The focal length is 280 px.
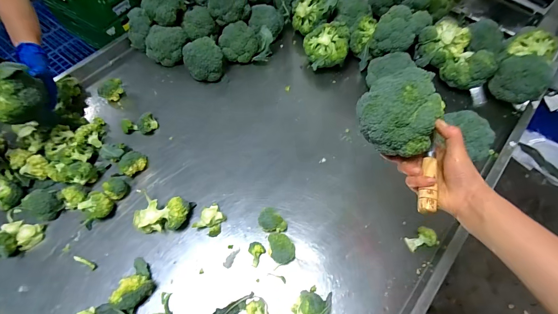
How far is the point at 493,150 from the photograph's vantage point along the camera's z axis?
670 mm

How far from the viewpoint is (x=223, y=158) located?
0.710 m

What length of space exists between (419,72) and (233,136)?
46.5 cm

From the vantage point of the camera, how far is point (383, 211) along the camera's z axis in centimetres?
61.9

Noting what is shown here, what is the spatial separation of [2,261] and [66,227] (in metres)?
0.123

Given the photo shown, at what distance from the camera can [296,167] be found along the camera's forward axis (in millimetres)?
694

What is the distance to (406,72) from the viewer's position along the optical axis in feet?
1.355

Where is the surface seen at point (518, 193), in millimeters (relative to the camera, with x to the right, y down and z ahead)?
(1153, 177, 1368)

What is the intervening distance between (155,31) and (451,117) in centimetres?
79.6

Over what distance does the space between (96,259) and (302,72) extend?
0.700 meters

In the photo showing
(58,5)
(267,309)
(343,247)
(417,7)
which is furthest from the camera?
(58,5)

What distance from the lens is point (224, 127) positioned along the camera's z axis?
751mm

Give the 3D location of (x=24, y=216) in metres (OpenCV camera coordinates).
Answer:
(-0.560, 0.130, 0.625)

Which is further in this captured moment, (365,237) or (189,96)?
(189,96)

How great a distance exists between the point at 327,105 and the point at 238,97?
251 millimetres

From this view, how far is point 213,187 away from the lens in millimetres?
674

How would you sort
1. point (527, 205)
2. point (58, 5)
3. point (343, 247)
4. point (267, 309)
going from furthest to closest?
1. point (58, 5)
2. point (527, 205)
3. point (343, 247)
4. point (267, 309)

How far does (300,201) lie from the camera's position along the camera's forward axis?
648mm

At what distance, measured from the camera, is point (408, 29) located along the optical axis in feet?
2.344

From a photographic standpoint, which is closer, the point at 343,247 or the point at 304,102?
the point at 343,247

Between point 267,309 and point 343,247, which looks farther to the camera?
point 343,247

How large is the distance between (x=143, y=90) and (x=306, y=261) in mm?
650

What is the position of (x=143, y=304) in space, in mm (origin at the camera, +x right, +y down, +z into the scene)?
(-265, 289, 555)
